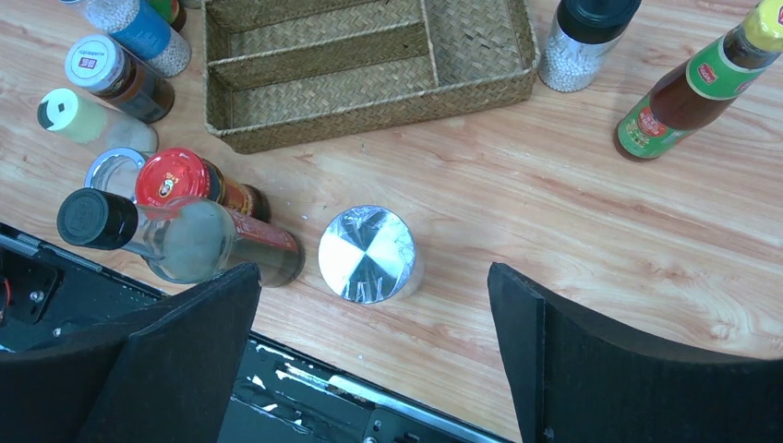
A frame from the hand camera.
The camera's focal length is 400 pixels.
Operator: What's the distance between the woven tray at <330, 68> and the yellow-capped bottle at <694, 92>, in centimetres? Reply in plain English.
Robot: The real-world distance between the woven tray at <330, 68> and the yellow-capped bottle at <694, 92> is approximately 35.4 centimetres.
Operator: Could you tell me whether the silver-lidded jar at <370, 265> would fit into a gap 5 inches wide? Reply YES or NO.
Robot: YES.
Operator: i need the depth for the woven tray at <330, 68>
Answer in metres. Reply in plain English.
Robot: The distance from the camera to the woven tray at <330, 68> is 0.467 metres.
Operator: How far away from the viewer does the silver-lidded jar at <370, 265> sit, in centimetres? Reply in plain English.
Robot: The camera sees the silver-lidded jar at <370, 265> at a depth of 27.2 centimetres.
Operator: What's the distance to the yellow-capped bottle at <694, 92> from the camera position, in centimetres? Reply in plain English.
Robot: The distance from the camera to the yellow-capped bottle at <694, 92> is 28.8 centimetres.
